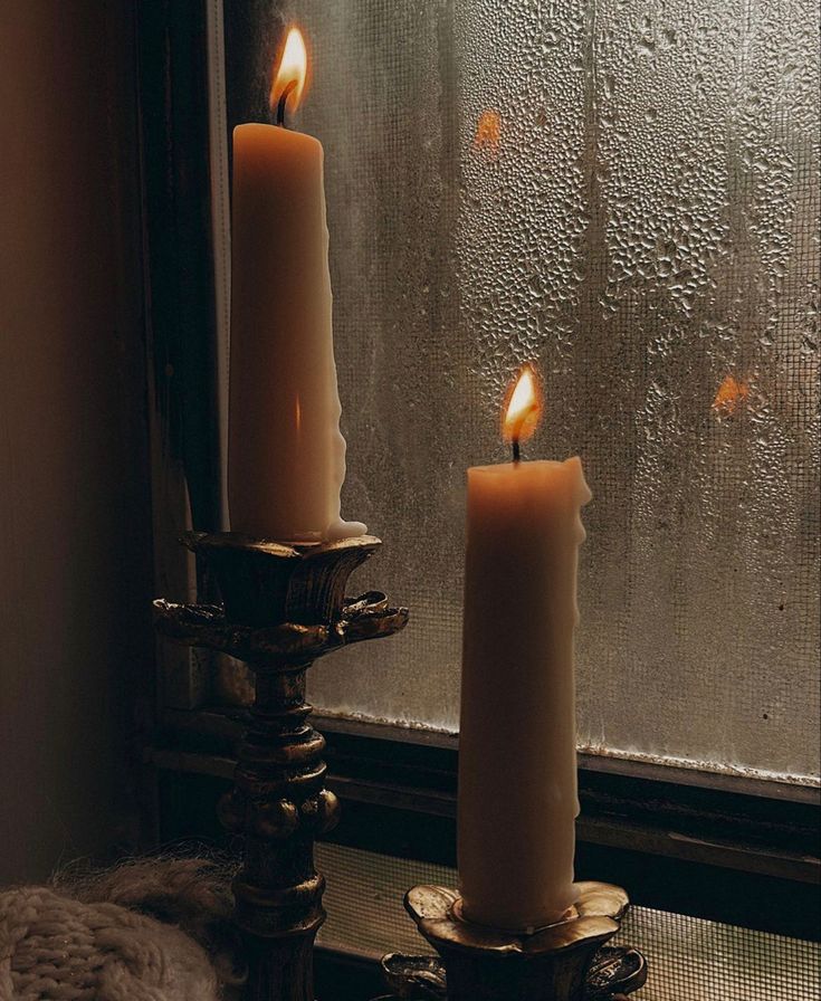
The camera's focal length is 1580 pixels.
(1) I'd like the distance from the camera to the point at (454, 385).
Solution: 49 cm from the camera.
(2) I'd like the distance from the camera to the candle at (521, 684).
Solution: 33 cm from the camera.
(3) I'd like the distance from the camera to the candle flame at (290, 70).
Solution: 38 cm from the camera.
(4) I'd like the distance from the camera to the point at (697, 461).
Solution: 46 cm from the camera.
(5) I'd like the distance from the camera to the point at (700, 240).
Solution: 45 cm from the camera.
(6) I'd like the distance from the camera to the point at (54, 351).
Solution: 50 cm from the camera.
